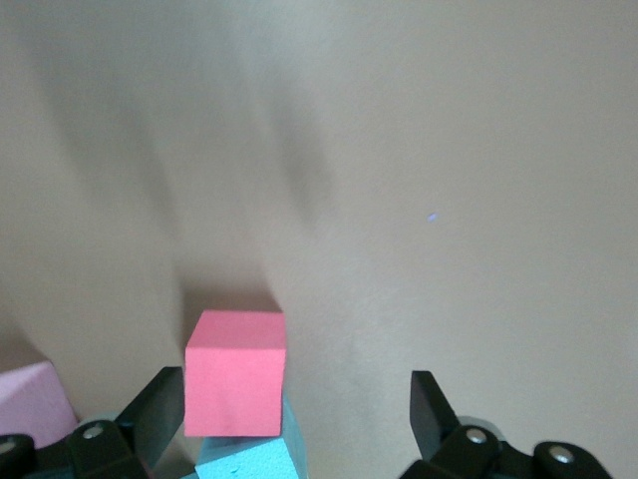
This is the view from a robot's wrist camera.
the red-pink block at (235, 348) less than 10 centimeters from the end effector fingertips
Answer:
Yes.
